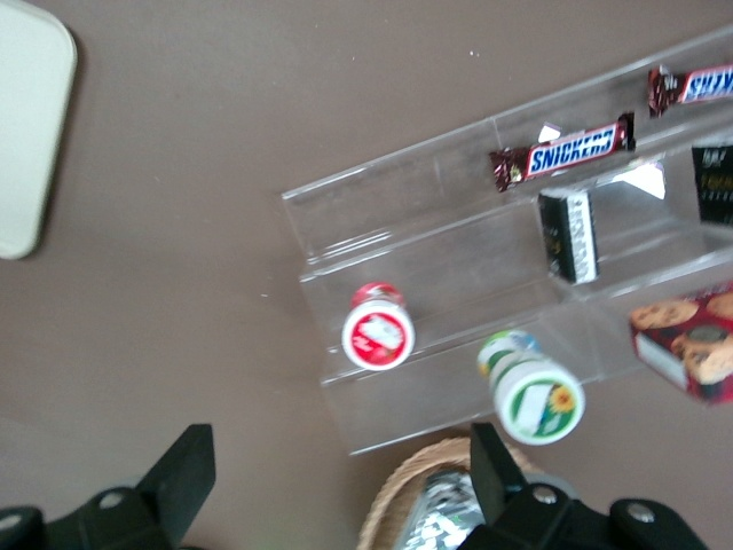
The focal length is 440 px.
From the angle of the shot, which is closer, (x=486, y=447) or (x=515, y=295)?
(x=486, y=447)

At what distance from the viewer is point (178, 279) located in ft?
1.681

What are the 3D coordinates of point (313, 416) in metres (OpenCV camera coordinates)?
(-0.073, 0.176, 0.552)

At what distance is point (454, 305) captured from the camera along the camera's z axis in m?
0.453

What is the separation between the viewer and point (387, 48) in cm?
45.5

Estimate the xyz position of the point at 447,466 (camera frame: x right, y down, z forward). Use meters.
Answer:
(0.088, 0.224, 0.515)

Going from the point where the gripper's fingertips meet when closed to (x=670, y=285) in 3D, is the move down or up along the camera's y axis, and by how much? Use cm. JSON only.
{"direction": "up", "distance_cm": 4.5}

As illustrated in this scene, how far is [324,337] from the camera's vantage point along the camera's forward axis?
0.529 m

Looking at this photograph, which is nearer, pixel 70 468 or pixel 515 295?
pixel 515 295

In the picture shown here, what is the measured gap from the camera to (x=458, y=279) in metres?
0.451

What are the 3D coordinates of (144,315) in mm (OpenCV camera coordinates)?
(-270, 48, 523)

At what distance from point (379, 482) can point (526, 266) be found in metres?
0.340

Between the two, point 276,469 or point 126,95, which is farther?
point 276,469

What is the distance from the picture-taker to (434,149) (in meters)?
0.477

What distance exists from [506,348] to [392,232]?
0.679 ft

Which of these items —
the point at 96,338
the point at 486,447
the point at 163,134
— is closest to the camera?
the point at 486,447

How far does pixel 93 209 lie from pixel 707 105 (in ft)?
2.208

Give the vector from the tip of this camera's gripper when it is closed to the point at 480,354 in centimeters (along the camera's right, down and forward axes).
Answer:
(10.0, 1.2, 21.1)

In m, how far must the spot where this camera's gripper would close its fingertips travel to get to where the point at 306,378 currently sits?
0.398

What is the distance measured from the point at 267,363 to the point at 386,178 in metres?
0.262

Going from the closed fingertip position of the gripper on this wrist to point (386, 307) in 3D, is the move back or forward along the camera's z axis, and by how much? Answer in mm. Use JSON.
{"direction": "forward", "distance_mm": 187}

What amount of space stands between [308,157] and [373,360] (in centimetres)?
24.6

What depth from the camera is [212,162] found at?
0.482 meters

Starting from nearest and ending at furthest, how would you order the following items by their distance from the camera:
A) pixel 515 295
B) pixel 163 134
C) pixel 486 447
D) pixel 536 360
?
pixel 486 447 → pixel 536 360 → pixel 515 295 → pixel 163 134

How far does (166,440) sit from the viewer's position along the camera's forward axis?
561mm

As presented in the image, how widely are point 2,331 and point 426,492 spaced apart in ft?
1.763

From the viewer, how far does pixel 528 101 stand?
0.465m
